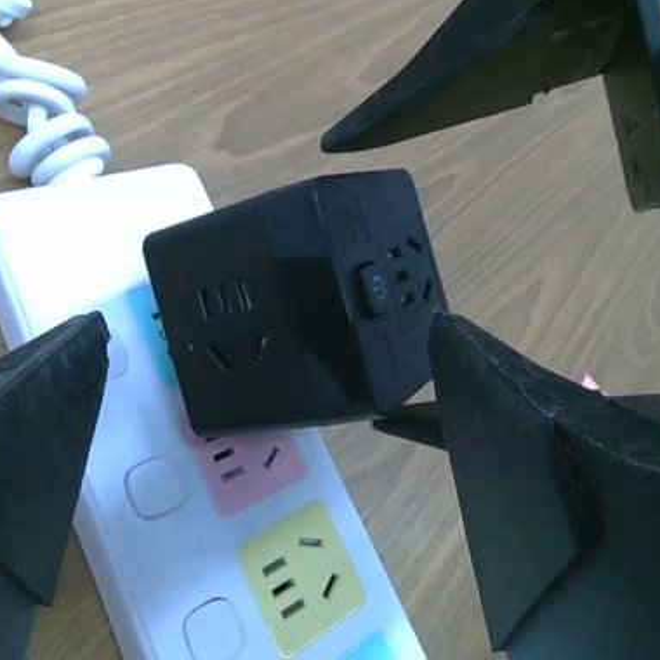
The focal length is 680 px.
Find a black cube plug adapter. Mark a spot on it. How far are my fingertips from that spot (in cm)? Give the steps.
Where the fingertips would meet: at (268, 327), depth ≈ 14.9 cm
Black cube plug adapter: at (299, 294), depth ≈ 16.4 cm
Forward = object depth − fingertip depth = 16.4 − 14.9 = 1.5 cm
Right of the fingertips ≈ 0.7 cm
Down from the fingertips ≈ -0.6 cm
Straight-line distance = √(forward² + right² + down²) = √(1.5² + 0.7² + (-0.6)²) = 1.8 cm
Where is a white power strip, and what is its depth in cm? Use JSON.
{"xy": [226, 546], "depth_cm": 19.6}
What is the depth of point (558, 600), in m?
0.08
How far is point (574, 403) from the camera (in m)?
0.09
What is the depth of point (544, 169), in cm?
41.1
